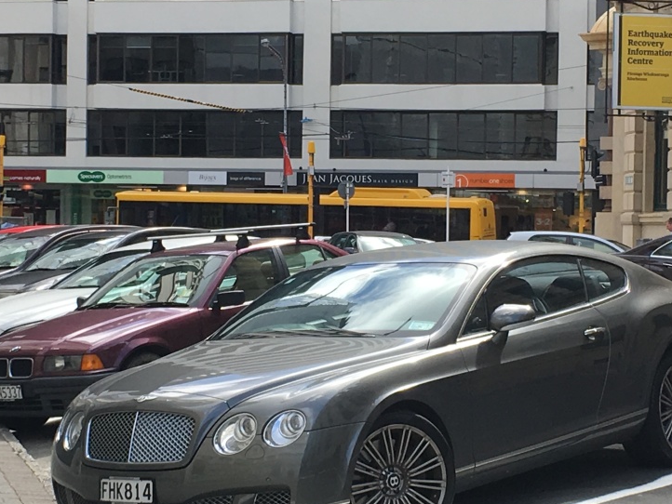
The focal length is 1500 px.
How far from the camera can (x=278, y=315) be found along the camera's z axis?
859cm

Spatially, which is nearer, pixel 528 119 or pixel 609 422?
pixel 609 422

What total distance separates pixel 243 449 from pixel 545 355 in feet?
6.75

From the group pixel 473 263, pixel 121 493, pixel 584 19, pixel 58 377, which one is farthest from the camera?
pixel 584 19

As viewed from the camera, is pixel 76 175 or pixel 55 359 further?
pixel 76 175

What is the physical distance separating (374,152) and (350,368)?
56.4 meters

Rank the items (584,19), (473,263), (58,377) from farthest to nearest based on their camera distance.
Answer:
(584,19), (58,377), (473,263)

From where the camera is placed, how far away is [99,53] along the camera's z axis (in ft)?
216

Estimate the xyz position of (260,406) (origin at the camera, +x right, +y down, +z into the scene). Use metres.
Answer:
(-0.35, 0.72, 6.96)

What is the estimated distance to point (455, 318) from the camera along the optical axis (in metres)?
7.83

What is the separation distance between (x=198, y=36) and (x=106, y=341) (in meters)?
54.5

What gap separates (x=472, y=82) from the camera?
6254 cm

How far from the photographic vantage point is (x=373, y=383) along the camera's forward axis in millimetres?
7138

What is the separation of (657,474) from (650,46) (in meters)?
27.1

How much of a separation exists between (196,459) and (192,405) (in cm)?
28

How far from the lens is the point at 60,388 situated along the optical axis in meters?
11.6

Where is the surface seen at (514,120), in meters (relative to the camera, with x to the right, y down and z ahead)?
(7.41, -5.47, 62.11)

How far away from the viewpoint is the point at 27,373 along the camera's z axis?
11.7 metres

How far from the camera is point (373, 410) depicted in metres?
7.05

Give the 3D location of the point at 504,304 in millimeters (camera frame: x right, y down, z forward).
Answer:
(904, 283, 8028)

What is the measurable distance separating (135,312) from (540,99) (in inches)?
2002

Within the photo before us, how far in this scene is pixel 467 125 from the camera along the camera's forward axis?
62.6 metres

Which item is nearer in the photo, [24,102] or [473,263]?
[473,263]
